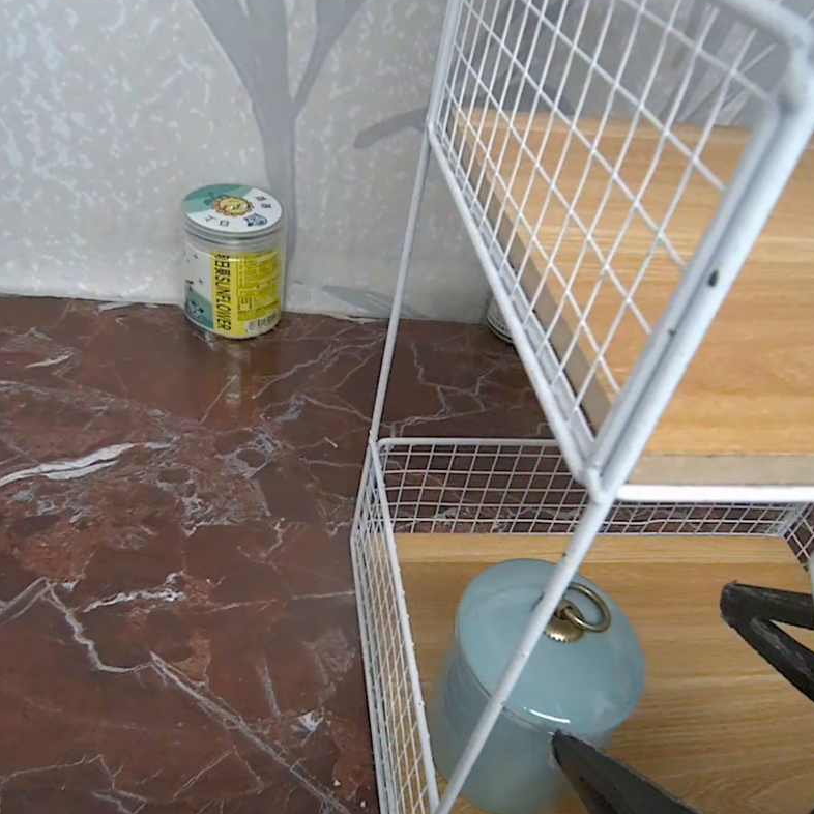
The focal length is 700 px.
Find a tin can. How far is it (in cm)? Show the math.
Position in the image: (233, 217)
Endpoints: (183, 261), (283, 261)
Size in the image = 283 − 183 = 100 px
Real size ≈ 7.6 cm
Depth = focal length × real size / size in the image = 700 × 7.6 / 100 = 53.2 cm
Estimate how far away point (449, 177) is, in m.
0.242
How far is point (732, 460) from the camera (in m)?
0.147
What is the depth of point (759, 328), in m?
0.179
